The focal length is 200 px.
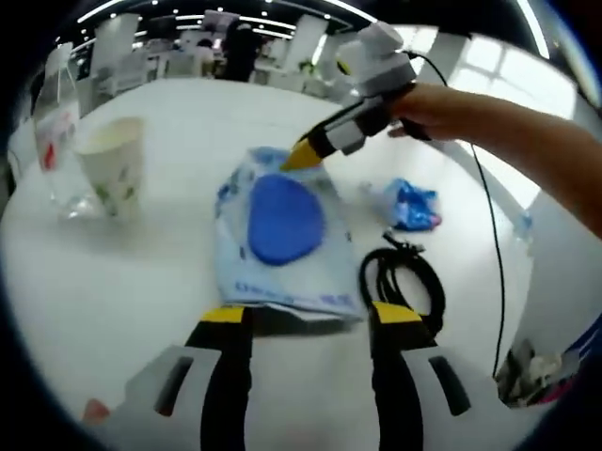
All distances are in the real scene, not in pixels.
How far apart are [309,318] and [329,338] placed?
26 millimetres

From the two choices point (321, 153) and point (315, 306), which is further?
point (321, 153)

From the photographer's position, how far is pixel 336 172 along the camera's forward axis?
31.2 cm

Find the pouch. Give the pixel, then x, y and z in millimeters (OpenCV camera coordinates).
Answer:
[282,235], at (-22, 12, 169)

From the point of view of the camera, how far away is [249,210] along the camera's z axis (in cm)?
17.7

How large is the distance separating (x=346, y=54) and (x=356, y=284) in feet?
0.742

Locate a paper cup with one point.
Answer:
[111, 174]

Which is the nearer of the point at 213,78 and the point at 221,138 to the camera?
the point at 221,138

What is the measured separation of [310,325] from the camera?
0.129 m

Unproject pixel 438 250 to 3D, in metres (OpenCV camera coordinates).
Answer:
(0.199, 0.045, 0.256)

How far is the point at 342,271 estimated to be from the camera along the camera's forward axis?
0.548ft

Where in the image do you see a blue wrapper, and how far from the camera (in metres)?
(409, 205), 0.289 metres

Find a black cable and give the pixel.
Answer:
(406,282)

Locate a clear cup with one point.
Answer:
(57, 122)

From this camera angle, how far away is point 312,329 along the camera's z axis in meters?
0.128

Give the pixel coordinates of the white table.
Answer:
(112, 282)

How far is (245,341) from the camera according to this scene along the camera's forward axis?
0.248 feet

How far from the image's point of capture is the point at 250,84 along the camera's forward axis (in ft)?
2.497

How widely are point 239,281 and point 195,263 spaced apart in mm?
41

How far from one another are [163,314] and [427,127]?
0.287 metres

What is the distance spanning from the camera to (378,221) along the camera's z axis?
0.825 ft

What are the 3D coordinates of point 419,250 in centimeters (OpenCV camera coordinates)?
(13.2, 3.5, 20.8)

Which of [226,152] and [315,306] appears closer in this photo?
[315,306]
